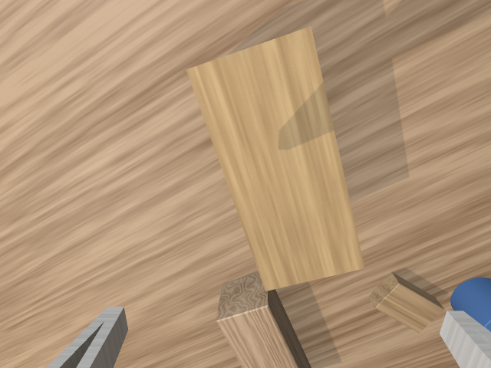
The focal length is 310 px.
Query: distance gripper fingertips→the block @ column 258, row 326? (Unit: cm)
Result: 15.5 centimeters
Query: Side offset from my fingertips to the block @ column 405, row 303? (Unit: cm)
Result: right by 11.4 centimeters
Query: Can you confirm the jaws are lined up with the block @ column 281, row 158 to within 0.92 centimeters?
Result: no
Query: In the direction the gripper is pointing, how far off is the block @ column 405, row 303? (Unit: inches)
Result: 5.0 inches
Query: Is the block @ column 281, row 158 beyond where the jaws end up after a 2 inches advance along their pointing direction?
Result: yes
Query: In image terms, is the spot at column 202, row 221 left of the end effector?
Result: yes
